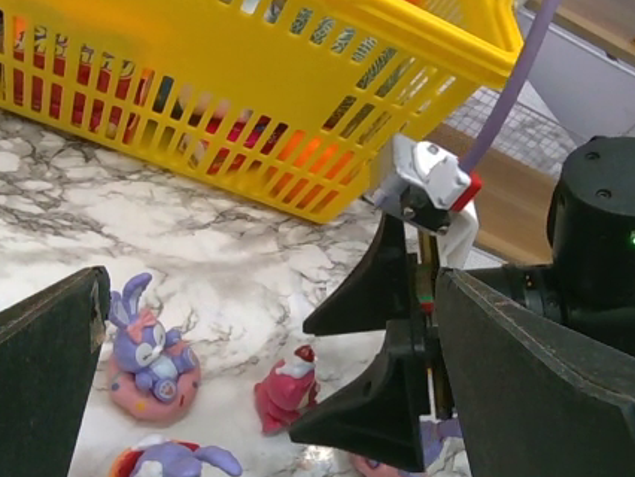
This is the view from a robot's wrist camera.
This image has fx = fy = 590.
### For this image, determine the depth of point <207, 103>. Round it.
44 cm

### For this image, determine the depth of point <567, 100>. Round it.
98 cm

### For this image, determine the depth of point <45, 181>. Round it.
45 cm

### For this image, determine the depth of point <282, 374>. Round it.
39 cm

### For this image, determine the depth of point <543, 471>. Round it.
9 cm

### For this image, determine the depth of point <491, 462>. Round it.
11 cm

